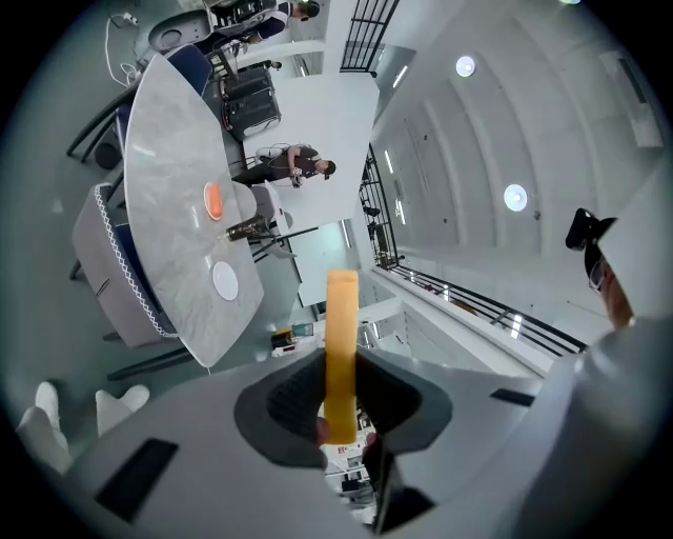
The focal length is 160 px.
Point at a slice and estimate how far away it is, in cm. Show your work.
Position in the image: (342, 337)
Edge pixels: (325, 357), (355, 357)
Size in the image = 355 - 325 = 30 px
Physical size ≈ 2.0 cm
Distance from the camera = focal length · physical size / size in the image = 160 · 2.0 / 30 = 10.7 cm
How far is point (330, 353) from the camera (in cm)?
9.9
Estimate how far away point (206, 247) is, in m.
0.467
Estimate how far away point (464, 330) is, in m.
1.630
